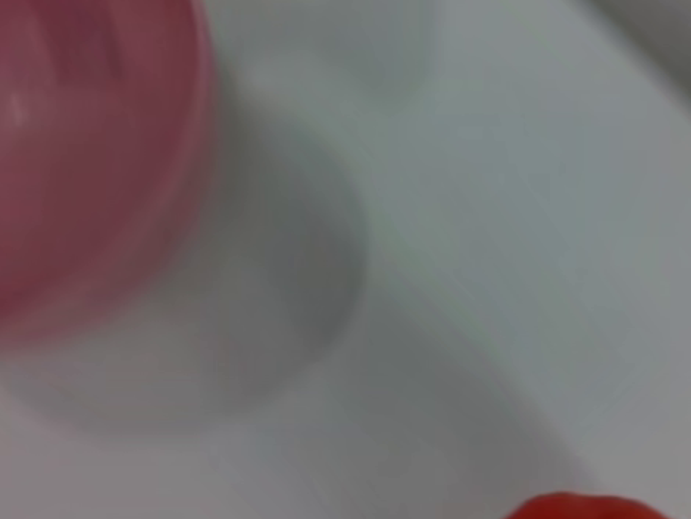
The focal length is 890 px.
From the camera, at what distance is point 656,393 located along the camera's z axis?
1.056 ft

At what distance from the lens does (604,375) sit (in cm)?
32.5

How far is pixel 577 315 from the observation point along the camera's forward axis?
1.103 ft

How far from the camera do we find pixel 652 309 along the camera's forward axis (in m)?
0.337
